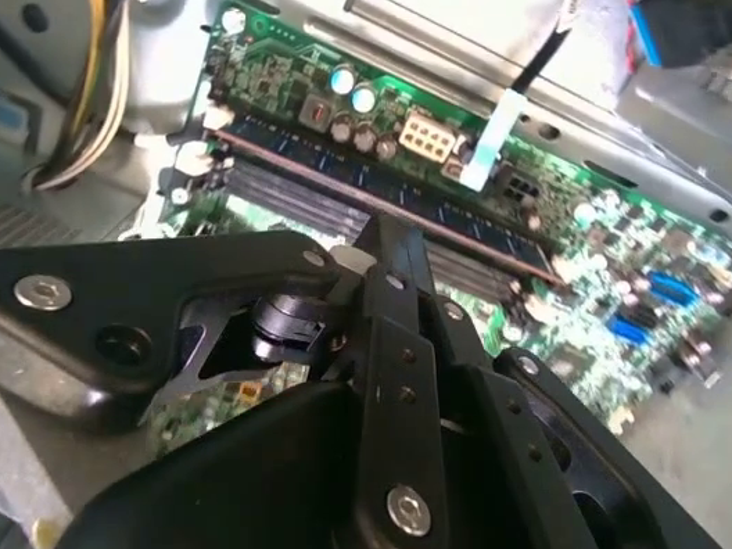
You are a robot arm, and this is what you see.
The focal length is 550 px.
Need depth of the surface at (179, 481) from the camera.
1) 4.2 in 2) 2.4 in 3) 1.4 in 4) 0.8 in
2
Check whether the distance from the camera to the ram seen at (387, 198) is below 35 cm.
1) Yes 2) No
1
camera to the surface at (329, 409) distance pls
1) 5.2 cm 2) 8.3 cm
2
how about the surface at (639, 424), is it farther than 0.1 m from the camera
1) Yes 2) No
1
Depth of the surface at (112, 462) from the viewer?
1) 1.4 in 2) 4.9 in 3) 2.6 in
3
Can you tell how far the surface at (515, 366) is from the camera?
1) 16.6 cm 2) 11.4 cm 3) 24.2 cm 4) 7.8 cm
2
